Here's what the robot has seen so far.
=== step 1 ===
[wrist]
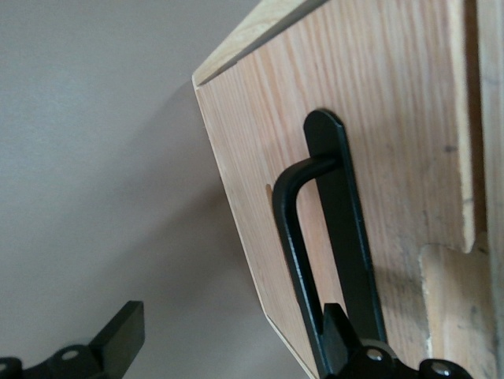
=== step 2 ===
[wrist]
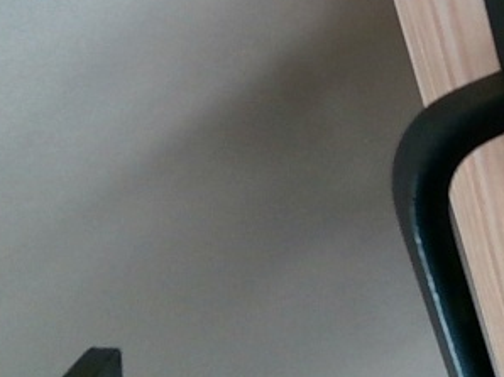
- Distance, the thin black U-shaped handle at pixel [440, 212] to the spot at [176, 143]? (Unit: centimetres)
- roughly 24.3 centimetres
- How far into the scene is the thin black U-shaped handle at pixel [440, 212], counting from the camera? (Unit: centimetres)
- roughly 12.7 centimetres
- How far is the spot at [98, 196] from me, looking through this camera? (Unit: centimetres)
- roughly 36.0 centimetres
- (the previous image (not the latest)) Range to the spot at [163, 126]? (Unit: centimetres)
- roughly 34.3 centimetres
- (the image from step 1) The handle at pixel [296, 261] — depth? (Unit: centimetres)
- roughly 14.1 centimetres
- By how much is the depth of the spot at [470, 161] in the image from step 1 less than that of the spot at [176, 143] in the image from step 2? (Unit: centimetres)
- 26.6 centimetres
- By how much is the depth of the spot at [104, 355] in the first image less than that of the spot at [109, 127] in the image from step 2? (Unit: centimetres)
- 23.7 centimetres
